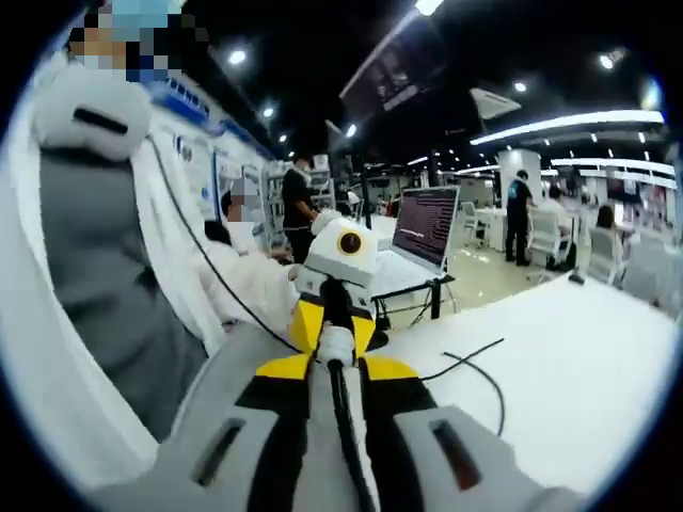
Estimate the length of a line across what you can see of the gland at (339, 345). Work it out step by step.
Actual span ~ 2.0 cm
Opposite edges: (319, 343), (353, 347)
Span in pixels = sqrt((353 - 319)**2 + (347 - 343)**2) = 34 px
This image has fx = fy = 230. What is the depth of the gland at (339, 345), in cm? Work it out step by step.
Depth = focal length * actual span / span in pixels = 230 * 2.0 / 34 = 13.5 cm
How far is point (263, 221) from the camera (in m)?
4.184
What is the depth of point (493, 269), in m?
2.702
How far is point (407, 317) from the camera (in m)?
1.887
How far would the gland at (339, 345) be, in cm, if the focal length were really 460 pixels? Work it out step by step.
Depth = focal length * actual span / span in pixels = 460 * 2.0 / 34 = 27.1 cm
